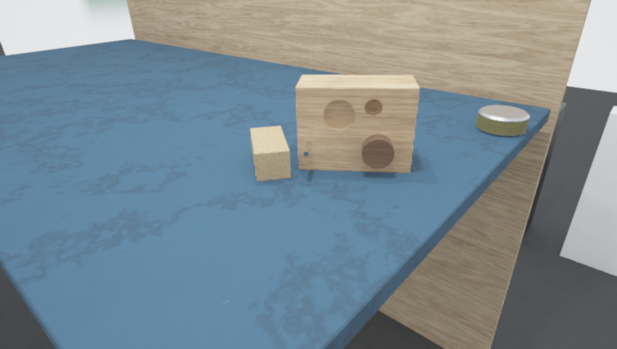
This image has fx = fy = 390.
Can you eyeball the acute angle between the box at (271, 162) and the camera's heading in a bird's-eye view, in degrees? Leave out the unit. 10
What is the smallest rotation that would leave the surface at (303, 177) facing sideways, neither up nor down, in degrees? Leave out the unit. 90
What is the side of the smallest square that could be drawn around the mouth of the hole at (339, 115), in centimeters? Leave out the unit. 4
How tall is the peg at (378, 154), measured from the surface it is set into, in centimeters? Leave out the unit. 2
